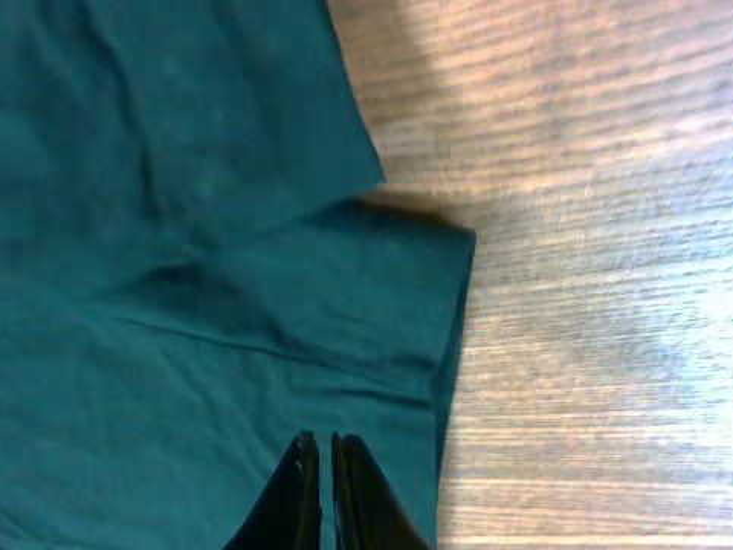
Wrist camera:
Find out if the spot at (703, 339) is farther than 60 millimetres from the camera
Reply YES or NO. YES
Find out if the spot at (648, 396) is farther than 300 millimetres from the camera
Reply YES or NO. NO
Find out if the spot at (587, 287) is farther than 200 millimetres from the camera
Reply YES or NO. NO
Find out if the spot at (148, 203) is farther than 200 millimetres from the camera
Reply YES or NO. NO
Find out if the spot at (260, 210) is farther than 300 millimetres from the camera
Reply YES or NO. NO
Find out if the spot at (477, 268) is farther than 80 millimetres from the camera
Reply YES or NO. YES
